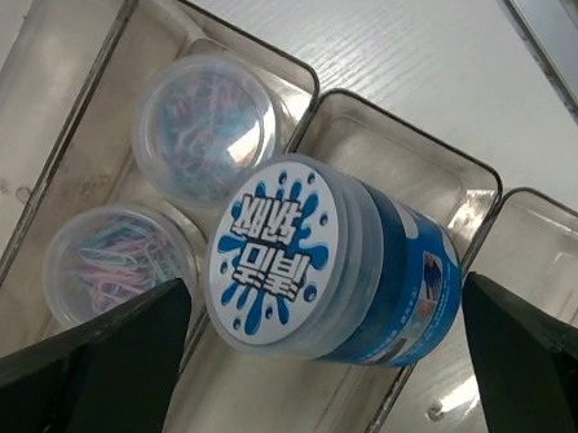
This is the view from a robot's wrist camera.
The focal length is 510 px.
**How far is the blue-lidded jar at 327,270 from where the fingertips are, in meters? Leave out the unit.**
0.010

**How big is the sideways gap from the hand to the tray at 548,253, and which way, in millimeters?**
108 to the right

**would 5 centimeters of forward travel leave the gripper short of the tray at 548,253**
yes

